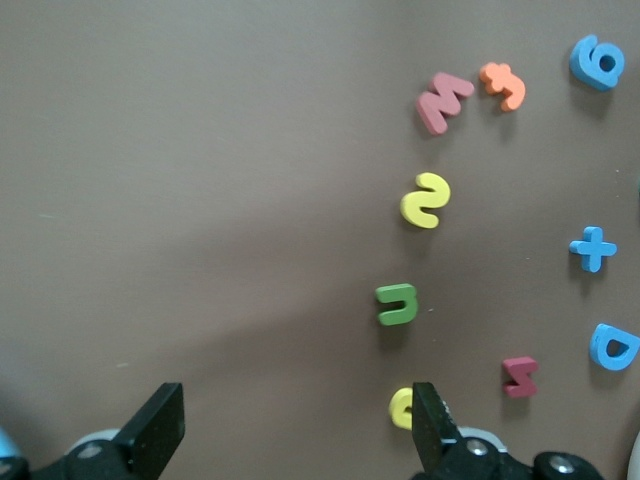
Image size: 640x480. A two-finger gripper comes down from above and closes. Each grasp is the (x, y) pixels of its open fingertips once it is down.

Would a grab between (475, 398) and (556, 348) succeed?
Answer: Yes

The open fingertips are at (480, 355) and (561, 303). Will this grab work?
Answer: No

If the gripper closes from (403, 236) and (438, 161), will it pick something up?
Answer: Yes

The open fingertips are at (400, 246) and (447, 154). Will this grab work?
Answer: Yes

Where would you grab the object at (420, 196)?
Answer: [[409, 146], [436, 254]]

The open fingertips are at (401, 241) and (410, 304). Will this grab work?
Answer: No

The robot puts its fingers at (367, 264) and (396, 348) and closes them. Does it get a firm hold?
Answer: Yes

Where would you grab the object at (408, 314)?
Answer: [[394, 264], [400, 340]]

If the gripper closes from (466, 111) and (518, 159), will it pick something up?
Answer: No

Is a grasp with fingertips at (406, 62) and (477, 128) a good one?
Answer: Yes

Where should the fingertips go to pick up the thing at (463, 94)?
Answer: [[410, 76], [466, 125]]

